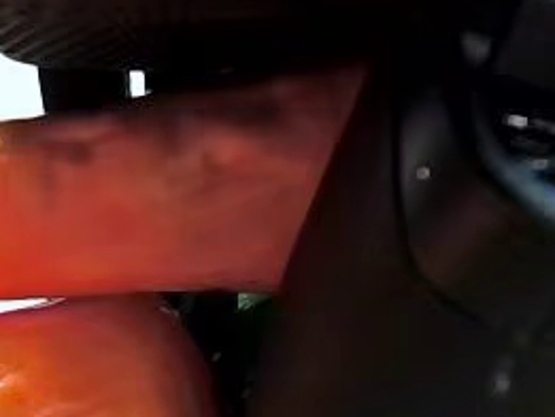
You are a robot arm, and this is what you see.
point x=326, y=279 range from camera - 2.5 in
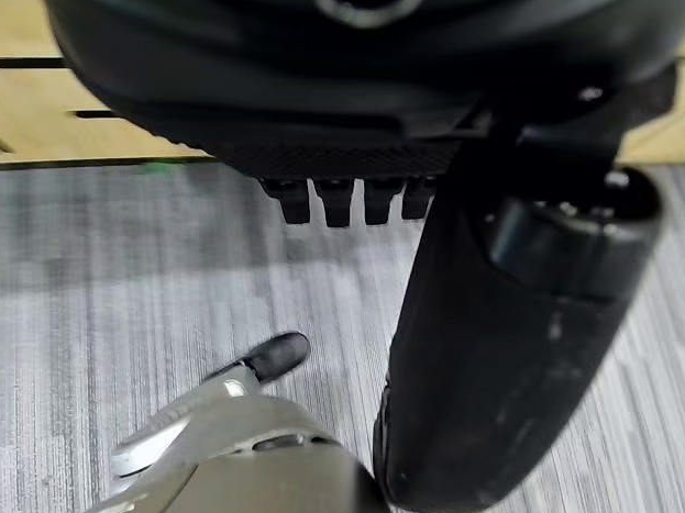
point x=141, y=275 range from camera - 23.4 in
